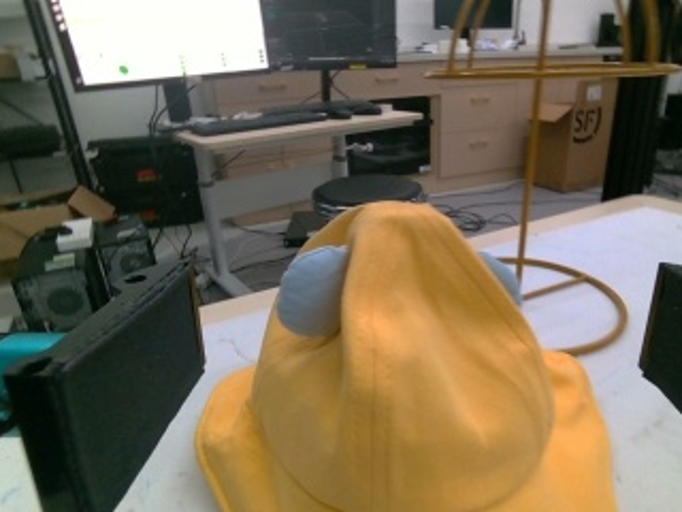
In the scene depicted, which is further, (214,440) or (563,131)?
(563,131)

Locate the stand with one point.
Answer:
(533, 161)

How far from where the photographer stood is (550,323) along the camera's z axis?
33.5 cm

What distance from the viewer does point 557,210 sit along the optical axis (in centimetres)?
255.5

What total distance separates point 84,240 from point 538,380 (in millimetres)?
1475

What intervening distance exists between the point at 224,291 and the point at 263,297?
54.61 inches

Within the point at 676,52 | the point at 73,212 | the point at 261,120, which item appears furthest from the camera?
the point at 676,52

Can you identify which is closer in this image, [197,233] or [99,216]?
[99,216]

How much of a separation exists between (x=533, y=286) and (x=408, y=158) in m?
2.533

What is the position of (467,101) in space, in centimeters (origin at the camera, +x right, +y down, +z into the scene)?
(78.5, -95.5, 280.3)

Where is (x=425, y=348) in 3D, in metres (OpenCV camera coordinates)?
(0.032, 0.035, 0.175)

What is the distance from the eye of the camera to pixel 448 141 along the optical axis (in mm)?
2850

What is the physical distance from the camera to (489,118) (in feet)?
9.502

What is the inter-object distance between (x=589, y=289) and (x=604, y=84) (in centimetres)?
285.1

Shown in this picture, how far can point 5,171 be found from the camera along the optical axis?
2589mm

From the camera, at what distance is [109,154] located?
2.499 meters

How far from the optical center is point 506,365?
7.07 inches

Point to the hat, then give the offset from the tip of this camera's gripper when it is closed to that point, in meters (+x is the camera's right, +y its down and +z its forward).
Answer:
[403,406], offset (0.004, 0.045, 0.047)

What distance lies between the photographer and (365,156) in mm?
2741
